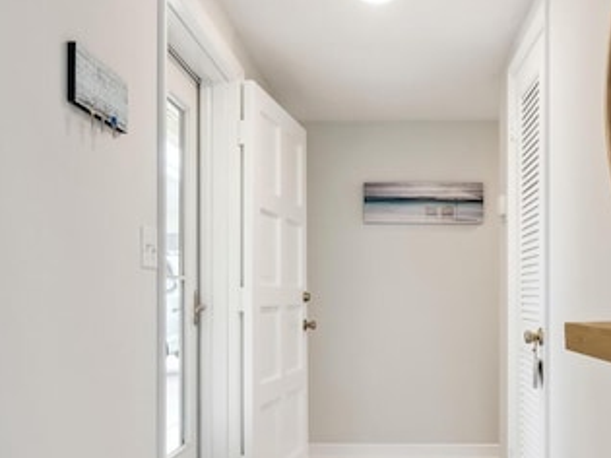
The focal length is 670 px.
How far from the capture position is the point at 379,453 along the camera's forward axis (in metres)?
4.28

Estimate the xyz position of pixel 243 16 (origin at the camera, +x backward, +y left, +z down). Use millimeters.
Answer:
(-3032, 250, -884)

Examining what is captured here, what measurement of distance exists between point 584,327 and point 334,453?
3.27 metres

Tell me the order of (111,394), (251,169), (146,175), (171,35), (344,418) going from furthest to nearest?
(344,418), (251,169), (171,35), (146,175), (111,394)

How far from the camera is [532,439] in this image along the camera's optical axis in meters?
2.45

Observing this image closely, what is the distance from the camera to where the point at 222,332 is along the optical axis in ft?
9.86

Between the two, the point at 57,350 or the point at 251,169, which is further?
the point at 251,169

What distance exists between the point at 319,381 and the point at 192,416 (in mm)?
1574

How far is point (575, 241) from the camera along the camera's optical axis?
194cm

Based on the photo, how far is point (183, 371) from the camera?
9.68 feet

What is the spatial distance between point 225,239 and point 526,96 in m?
1.44

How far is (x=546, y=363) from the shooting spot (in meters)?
2.23

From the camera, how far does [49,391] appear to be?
1.42 m

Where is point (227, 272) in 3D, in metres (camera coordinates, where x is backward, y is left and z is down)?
(-3.03, 0.34, 0.20)

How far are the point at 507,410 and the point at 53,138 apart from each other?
2.39m

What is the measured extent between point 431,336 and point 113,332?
2.97 m

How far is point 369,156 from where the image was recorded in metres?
4.55

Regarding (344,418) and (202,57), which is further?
(344,418)

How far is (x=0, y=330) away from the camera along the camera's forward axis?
1271 millimetres

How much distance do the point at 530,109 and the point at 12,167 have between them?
81.4 inches

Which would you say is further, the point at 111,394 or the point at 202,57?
the point at 202,57

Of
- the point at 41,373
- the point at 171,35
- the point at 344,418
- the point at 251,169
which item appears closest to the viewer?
the point at 41,373

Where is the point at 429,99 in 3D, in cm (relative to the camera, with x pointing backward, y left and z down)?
(-407, -75, -75)
